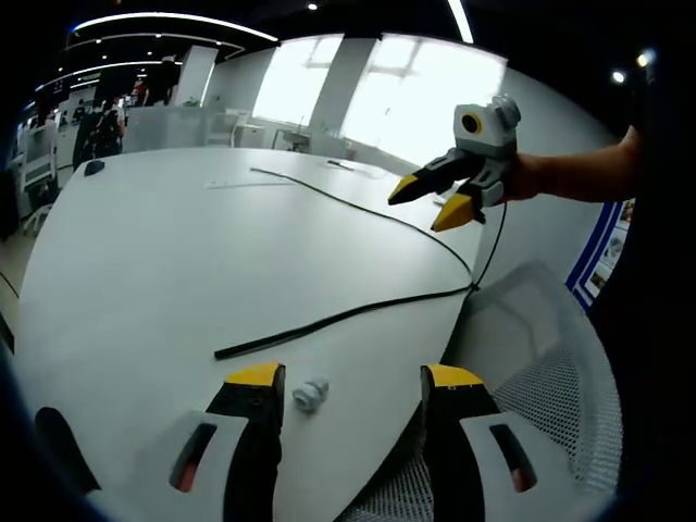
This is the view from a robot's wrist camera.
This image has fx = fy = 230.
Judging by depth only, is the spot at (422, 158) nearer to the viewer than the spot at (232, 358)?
no

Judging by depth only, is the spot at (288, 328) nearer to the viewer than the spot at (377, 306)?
yes

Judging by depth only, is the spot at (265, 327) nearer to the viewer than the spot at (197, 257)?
yes

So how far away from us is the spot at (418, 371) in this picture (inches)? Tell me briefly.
9.3 in from the camera.

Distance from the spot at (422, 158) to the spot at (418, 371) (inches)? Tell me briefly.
I'd say 108.2 in.

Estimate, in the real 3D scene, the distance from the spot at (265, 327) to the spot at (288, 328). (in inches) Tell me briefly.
Roughly 1.0 in.

